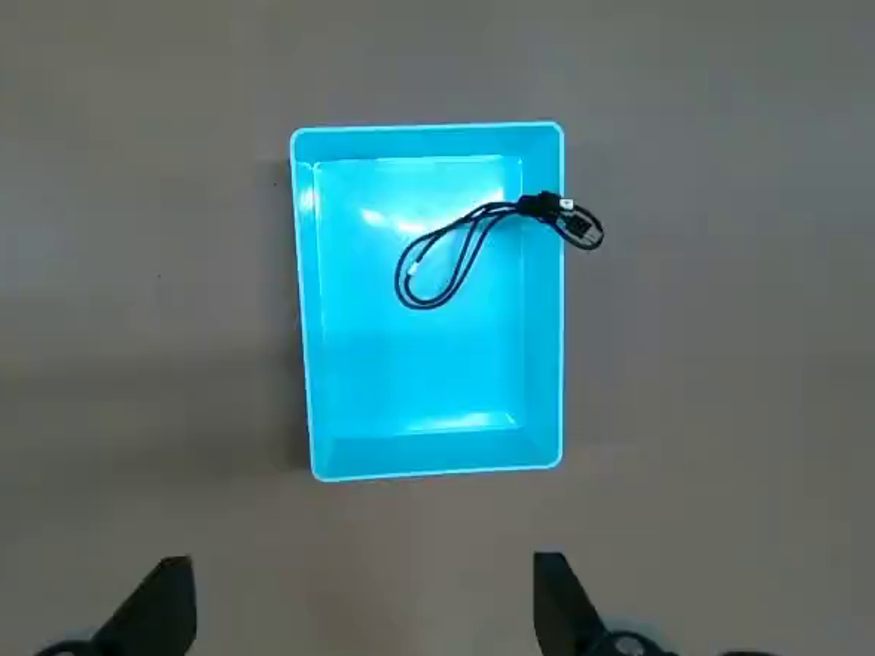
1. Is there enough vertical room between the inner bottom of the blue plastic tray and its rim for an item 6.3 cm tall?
yes
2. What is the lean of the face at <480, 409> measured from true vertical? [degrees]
89°
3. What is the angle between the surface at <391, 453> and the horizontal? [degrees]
85°
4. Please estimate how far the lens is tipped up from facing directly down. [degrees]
10°
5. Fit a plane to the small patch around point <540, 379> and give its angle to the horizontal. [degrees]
85°
